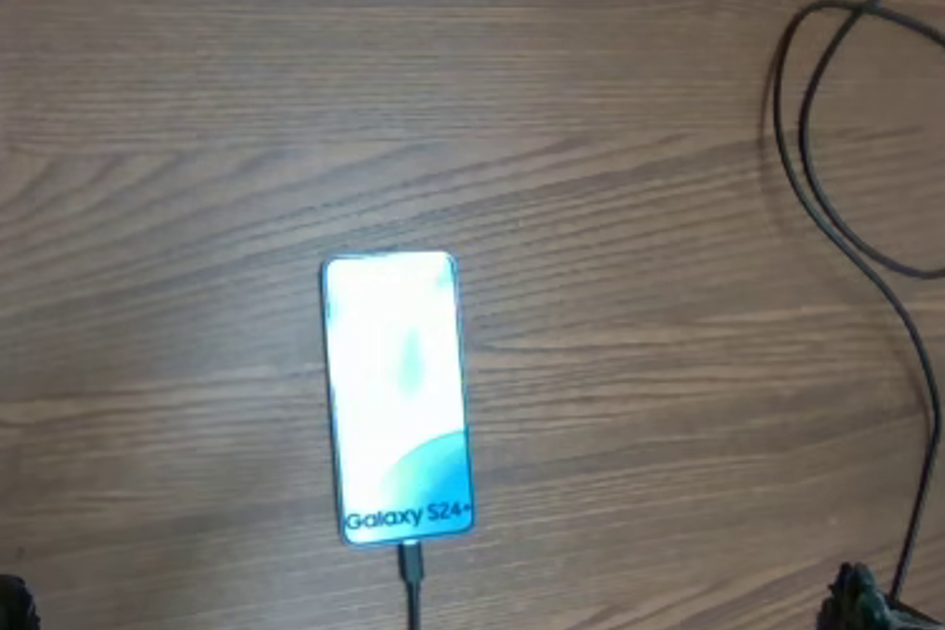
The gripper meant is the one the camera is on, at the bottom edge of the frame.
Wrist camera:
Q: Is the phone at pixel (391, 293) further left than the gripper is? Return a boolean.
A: True
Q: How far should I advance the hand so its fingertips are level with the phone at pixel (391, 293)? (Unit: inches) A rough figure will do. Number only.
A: 14
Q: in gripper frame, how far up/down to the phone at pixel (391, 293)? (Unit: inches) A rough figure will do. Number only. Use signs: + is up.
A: -4
